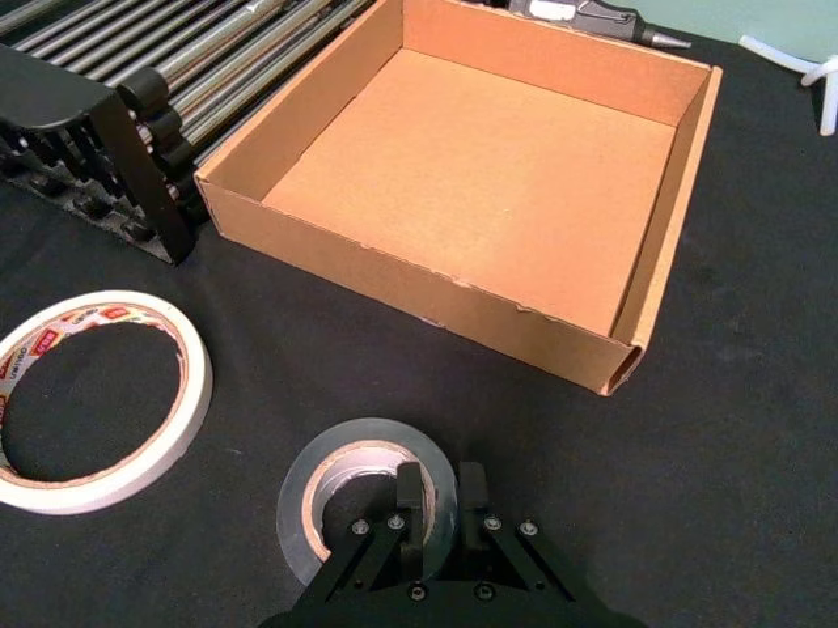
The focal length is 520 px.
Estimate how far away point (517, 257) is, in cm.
25.1
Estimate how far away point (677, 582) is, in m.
0.174
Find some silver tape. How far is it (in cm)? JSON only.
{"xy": [343, 461], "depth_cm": 18.5}
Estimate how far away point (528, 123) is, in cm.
30.8
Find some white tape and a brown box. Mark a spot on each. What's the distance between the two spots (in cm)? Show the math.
White tape: pixel (98, 394), depth ≈ 21.0 cm
Brown box: pixel (432, 280), depth ≈ 20.4 cm
Gap in the image plane ≈ 14.4 cm
Depth gap = 21.0 − 20.4 = 0.6 cm
Total distance = √(gap in the image plane² + depth gap²) = √(14.4² + 0.6²) = 14.4 cm
